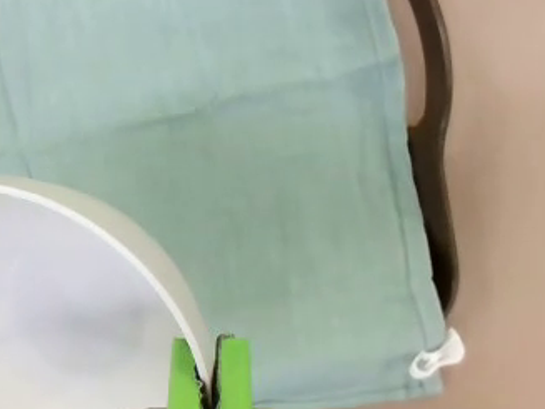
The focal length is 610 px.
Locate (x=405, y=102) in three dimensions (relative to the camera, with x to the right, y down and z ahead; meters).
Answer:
(0.065, -0.048, 0.286)

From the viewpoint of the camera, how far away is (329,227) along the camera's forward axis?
0.974ft

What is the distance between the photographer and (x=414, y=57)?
28.3cm

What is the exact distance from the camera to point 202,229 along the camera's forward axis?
0.983 feet

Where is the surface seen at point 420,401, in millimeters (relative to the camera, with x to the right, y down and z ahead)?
(85, 108, 321)

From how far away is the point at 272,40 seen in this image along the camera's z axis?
0.906 ft

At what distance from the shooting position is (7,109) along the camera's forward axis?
302 millimetres

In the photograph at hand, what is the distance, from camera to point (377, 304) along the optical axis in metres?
0.304

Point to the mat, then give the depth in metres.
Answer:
(112, 27), 0.285 metres

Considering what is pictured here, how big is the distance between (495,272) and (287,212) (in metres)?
0.113

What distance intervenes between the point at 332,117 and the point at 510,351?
15.9cm

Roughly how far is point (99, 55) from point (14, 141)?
0.225 ft

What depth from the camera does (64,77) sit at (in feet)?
0.966

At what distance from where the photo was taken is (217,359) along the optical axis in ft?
0.470

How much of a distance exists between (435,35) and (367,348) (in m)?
0.157
